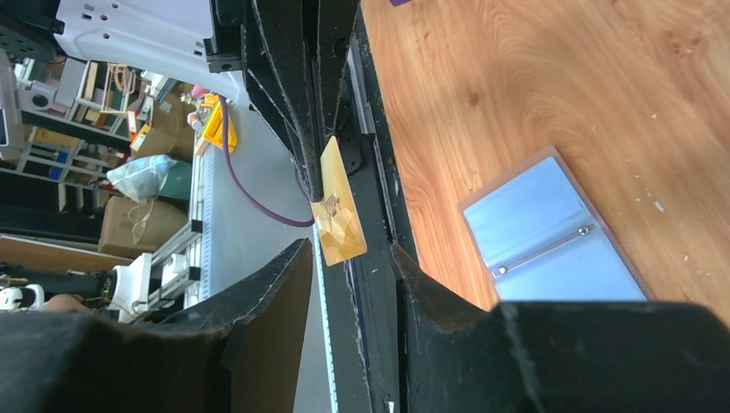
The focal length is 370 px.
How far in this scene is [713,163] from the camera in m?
0.246

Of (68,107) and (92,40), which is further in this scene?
(68,107)

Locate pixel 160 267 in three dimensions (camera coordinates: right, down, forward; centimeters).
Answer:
(-51.7, 16.2, 94.6)

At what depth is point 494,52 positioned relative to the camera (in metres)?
0.390

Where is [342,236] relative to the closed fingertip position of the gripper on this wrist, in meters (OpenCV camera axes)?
(-0.003, -0.003, 0.025)

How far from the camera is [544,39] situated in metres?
0.352

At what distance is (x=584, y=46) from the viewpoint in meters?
0.324

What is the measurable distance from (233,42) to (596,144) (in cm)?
28.2

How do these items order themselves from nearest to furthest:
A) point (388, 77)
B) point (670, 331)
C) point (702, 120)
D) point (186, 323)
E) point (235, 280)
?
1. point (670, 331)
2. point (186, 323)
3. point (702, 120)
4. point (388, 77)
5. point (235, 280)

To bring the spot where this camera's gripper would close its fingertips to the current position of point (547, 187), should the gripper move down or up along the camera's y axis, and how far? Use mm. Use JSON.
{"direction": "up", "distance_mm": 33}

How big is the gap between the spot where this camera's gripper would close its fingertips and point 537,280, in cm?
21.8

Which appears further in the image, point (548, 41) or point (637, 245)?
point (548, 41)

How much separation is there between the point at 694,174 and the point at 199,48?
465 millimetres

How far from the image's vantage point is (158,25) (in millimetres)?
396

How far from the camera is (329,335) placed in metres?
0.467

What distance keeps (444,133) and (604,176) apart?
0.551 ft

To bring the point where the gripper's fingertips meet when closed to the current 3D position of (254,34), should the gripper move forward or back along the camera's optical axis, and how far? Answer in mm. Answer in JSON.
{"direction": "forward", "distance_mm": 25}

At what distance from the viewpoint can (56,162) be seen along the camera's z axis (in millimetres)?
4039

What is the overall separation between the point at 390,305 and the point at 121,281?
2.811 ft

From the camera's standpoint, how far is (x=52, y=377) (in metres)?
0.032

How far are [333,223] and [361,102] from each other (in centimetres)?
37.5

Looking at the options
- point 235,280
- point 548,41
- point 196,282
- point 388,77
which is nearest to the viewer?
point 548,41

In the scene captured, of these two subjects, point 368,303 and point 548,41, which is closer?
point 548,41

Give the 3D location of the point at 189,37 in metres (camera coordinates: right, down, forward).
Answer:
(-0.190, -0.185, 0.406)

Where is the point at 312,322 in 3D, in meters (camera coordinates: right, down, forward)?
(-0.065, 0.158, 0.494)

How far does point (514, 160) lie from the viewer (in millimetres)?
347

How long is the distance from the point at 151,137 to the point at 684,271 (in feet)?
9.383
